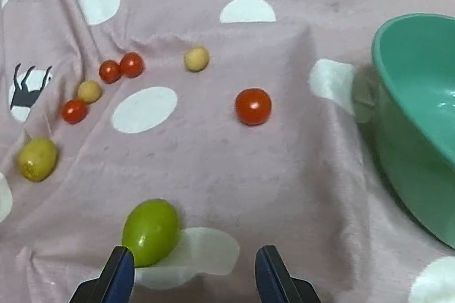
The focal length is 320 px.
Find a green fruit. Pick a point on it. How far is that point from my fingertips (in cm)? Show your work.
Where the fingertips would meet: pixel (199, 258), depth ≈ 12.9 cm
Green fruit: pixel (152, 226), depth ≈ 18.0 cm
Ahead = object depth - fingertip depth = 18.0 - 12.9 = 5.1 cm
Right of the fingertips ≈ -2.7 cm
Down from the fingertips ≈ -0.5 cm
Total distance = √(ahead² + right² + down²) = √(5.1² + (-2.7)² + (-0.5)²) = 5.8 cm
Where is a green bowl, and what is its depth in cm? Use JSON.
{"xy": [453, 85], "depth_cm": 21.3}
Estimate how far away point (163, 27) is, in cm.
34.8
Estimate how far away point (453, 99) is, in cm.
21.3
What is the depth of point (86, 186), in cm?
25.4
